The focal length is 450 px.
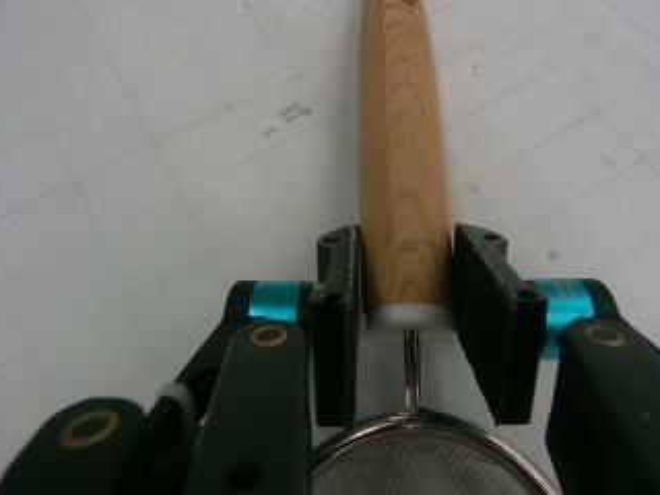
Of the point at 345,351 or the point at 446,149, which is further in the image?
the point at 446,149

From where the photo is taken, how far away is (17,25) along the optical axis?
0.501 feet

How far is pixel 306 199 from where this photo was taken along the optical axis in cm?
12.4

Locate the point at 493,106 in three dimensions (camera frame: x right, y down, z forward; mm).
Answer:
(49, -42, 131)

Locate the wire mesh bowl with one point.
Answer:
(430, 467)

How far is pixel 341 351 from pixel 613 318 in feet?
0.151

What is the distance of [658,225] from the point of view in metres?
0.115

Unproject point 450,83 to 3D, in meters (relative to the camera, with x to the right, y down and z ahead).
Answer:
(0.037, -0.050, 0.135)

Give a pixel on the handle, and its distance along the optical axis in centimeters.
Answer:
(403, 155), 9.6 centimeters

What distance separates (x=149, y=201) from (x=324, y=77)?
0.208 feet

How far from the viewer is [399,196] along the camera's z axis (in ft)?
0.308

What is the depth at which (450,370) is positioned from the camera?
0.105 m

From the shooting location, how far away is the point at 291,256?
0.387 ft

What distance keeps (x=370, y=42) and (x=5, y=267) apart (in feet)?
0.366

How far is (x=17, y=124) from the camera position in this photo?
0.454 feet

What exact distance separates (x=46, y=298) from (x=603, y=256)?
0.472ft

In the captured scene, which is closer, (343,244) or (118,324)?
(343,244)

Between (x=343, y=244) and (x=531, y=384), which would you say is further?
(x=343, y=244)

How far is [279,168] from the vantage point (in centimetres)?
12.8
